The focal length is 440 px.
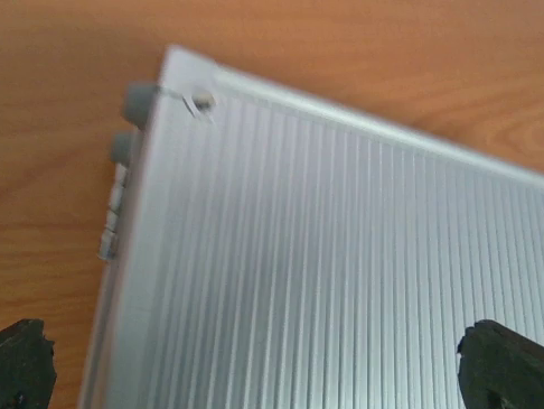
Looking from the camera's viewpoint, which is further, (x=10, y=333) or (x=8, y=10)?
(x=8, y=10)

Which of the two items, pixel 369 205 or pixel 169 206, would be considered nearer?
pixel 169 206

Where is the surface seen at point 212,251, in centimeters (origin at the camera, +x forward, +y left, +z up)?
(11.4, 1.6, -1.2)

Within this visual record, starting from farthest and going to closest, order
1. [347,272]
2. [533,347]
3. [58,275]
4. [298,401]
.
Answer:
[58,275] → [347,272] → [298,401] → [533,347]

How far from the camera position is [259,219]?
4.85 inches

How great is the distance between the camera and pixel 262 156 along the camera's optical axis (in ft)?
0.430

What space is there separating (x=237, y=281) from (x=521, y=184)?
0.441 ft

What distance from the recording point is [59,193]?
0.537ft

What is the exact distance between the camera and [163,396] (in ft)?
0.325

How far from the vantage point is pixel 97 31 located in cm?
18.9

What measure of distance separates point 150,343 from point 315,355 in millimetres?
44

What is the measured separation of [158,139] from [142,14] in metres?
0.114

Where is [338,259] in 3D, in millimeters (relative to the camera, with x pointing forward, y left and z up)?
(134, -20, -16)

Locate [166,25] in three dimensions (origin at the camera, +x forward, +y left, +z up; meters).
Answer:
(0.205, 0.051, 0.086)

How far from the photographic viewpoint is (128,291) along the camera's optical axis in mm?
102

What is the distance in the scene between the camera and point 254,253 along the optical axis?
119 mm

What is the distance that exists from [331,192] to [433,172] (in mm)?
47

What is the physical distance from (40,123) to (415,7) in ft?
0.810

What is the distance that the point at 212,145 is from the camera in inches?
4.93

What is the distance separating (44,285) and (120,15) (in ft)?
0.408

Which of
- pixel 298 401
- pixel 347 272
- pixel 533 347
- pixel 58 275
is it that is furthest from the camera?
pixel 58 275

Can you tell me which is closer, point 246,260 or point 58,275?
point 246,260

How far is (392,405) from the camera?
0.125 metres
